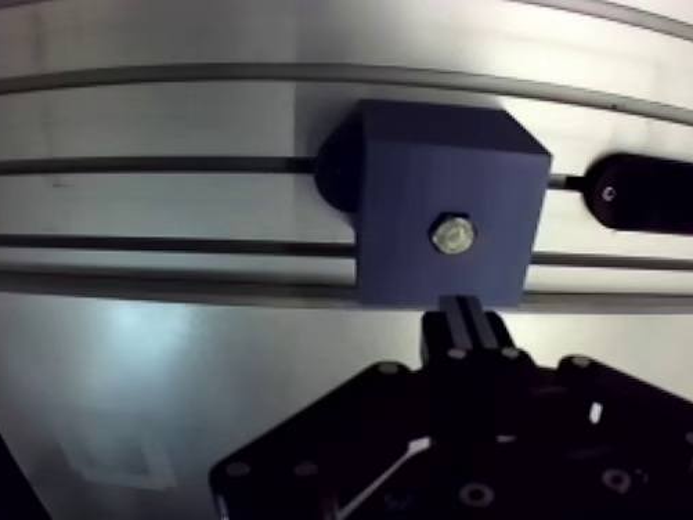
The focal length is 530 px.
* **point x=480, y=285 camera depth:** 9.0 inches
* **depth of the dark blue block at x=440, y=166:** 7.9 inches
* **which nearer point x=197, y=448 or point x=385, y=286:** Point x=385, y=286
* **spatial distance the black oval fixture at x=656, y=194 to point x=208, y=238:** 10.0 inches
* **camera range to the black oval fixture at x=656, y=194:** 10.1 inches
